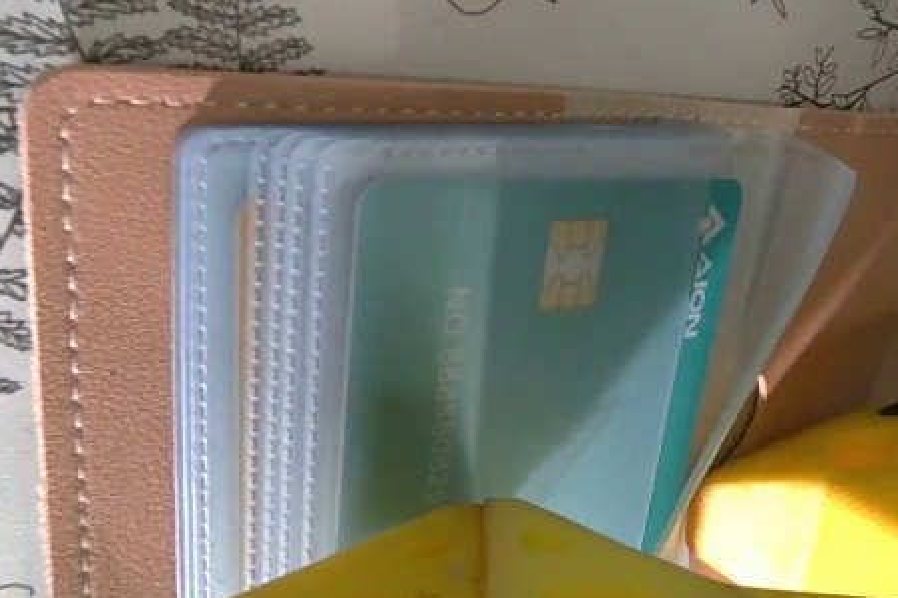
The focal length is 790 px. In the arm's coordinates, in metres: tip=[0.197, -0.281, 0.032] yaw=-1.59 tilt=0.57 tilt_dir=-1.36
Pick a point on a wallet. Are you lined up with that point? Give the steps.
Wallet: pixel (103, 374)
Where the gripper would land: (416, 467)
Offset right in the picture ≈ -0.036 m
Offset up in the picture ≈ 0.025 m
Picture right, in the arm's axes = (cos(yaw), sin(yaw)) = (cos(-1.59), sin(-1.59)) = (-0.019, -1.000)
Picture up, in the arm's axes = (-sin(yaw), cos(yaw)) = (1.000, -0.019)
Move = offset right · picture right + offset up · picture up = -0.036 · (-0.019, -1.000) + 0.025 · (1.000, -0.019) = (0.026, 0.036) m
New position = tip + move = (0.197, -0.281) + (0.026, 0.036) = (0.223, -0.245) m
Length of the move = √(0.026² + 0.036²) = 0.044 m
Lined up (within 0.02 m)? 0.044 ≥ 0.02, so no
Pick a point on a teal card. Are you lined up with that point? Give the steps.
Teal card: pixel (505, 352)
Where the gripper would land: (416, 467)
Offset right in the picture ≈ 0.007 m
Offset up in the picture ≈ 0.021 m
Picture right, in the arm's axes = (cos(yaw), sin(yaw)) = (cos(-1.59), sin(-1.59)) = (-0.019, -1.000)
Picture up, in the arm's axes = (-sin(yaw), cos(yaw)) = (1.000, -0.019)
Move = offset right · picture right + offset up · picture up = 0.007 · (-0.019, -1.000) + 0.021 · (1.000, -0.019) = (0.021, -0.007) m
New position = tip + move = (0.197, -0.281) + (0.021, -0.007) = (0.218, -0.288) m
Length of the move = √(0.021² + (-0.007)²) = 0.022 m
Lined up (within 0.02 m)? 0.022 ≥ 0.02, so no
